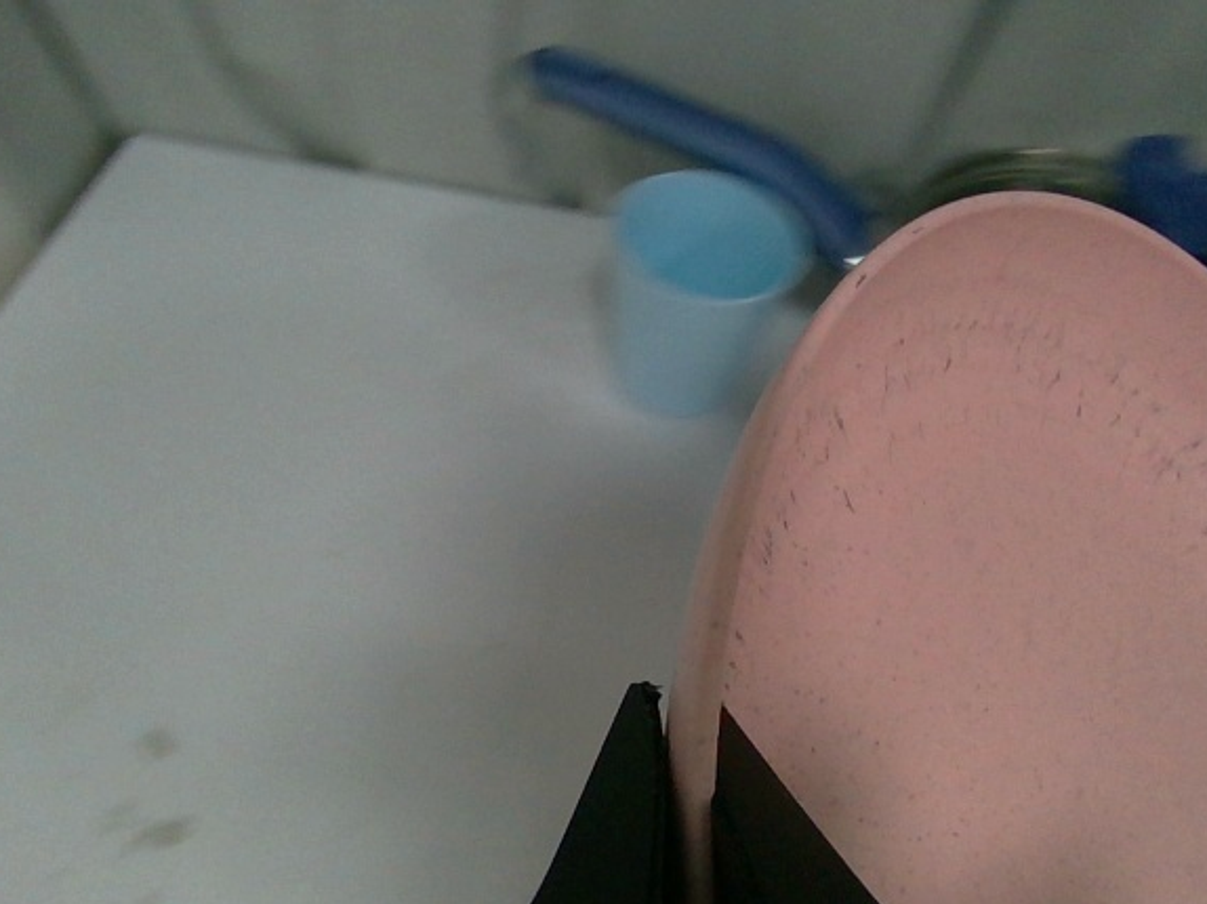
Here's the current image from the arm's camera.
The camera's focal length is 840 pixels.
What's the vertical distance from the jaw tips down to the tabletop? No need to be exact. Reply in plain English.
The drop is 20 centimetres.
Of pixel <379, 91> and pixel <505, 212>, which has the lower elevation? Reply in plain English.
Pixel <505, 212> is lower.
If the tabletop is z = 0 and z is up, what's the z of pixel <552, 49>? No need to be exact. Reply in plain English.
It's 10 centimetres up.
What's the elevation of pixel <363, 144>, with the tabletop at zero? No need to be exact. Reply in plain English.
Its height is 2 centimetres.
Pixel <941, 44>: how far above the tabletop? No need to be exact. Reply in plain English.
It's 13 centimetres up.
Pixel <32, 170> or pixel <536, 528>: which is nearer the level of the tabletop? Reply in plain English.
It's pixel <536, 528>.
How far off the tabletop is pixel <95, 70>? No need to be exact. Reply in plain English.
Its height is 4 centimetres.
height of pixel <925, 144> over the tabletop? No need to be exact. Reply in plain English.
Its height is 8 centimetres.
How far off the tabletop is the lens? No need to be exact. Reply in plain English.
The camera is at 30 centimetres.
